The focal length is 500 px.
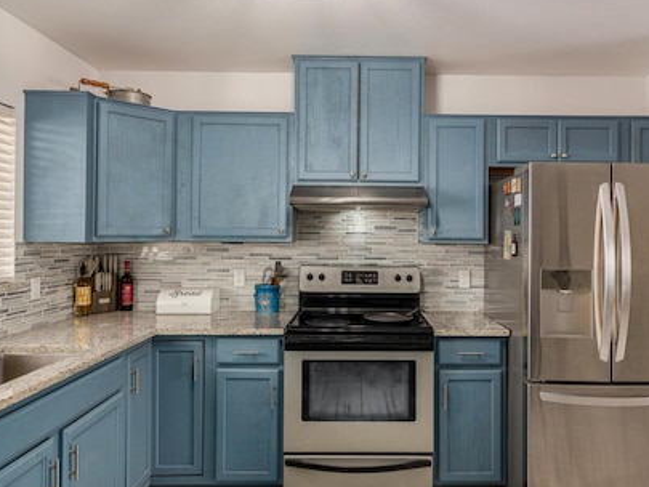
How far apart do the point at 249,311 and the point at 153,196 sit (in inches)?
36.3

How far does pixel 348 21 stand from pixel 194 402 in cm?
212

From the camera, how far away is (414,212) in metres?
3.24

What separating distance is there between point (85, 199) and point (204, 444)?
1423 mm

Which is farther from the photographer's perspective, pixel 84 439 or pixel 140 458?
pixel 140 458

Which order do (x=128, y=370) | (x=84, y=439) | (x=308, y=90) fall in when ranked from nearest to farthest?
(x=84, y=439), (x=128, y=370), (x=308, y=90)

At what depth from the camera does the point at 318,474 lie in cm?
258

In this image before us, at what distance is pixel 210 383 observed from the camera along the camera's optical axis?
2729 mm

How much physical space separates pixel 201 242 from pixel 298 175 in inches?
31.8

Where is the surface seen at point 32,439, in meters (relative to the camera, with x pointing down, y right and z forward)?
(0.65, -0.96, 1.77)

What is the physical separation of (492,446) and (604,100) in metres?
2.31

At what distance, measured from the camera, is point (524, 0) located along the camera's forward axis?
2.18 metres

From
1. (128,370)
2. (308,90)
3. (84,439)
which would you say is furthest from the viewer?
(308,90)

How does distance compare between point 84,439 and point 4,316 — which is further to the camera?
point 4,316

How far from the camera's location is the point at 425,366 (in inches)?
100

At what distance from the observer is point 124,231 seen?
9.49 ft

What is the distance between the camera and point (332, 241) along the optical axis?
3.28 metres

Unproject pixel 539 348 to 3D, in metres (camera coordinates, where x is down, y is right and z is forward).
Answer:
(0.50, 1.02, 2.33)

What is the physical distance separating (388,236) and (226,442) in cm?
153

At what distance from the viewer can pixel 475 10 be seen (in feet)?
7.52

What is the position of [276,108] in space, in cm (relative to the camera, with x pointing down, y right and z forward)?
(-90, -31, 334)

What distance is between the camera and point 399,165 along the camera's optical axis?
295 cm
